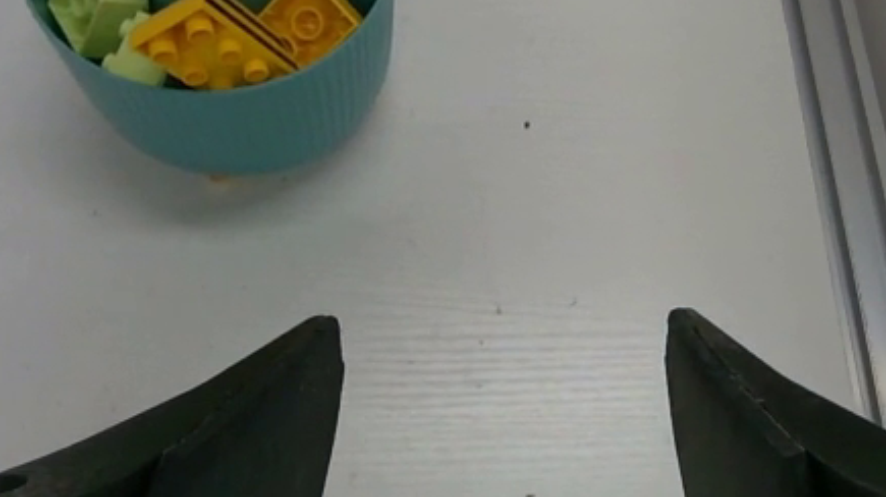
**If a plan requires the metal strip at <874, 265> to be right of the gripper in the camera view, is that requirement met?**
Yes.

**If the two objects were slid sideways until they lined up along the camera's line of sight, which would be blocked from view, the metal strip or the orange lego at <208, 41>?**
The metal strip.

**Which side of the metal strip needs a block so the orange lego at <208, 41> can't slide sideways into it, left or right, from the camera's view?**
Left.

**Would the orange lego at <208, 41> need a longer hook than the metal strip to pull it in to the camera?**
No.

